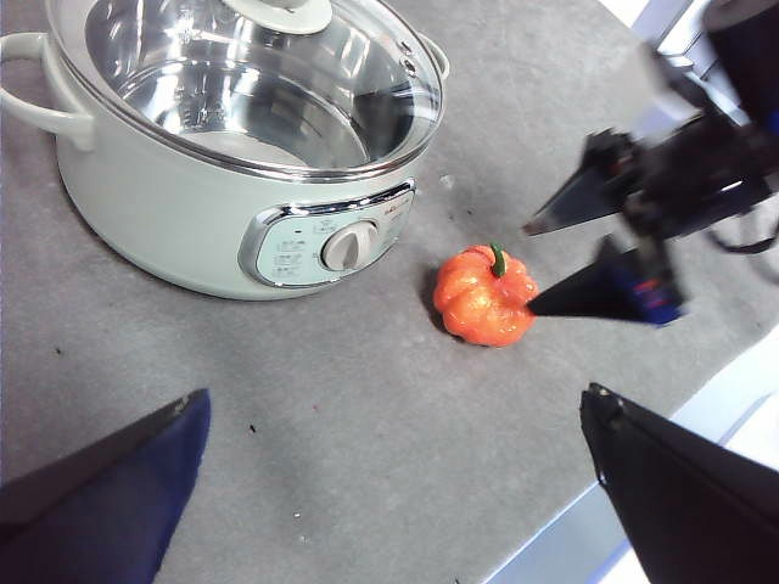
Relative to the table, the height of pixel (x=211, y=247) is 70 millimetres.
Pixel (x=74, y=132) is 113 millimetres above the table.
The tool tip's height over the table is 230 millimetres.
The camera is 346 millimetres above the table.
